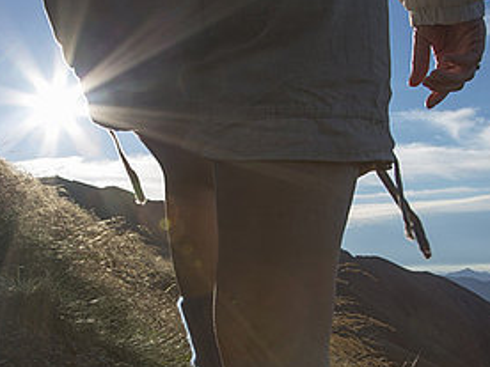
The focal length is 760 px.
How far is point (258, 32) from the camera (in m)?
0.638
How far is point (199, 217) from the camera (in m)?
0.887
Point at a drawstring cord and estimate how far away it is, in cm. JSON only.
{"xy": [403, 206], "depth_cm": 75.1}
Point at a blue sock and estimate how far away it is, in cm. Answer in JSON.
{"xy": [203, 344], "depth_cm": 89.7}
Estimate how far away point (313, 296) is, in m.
0.672
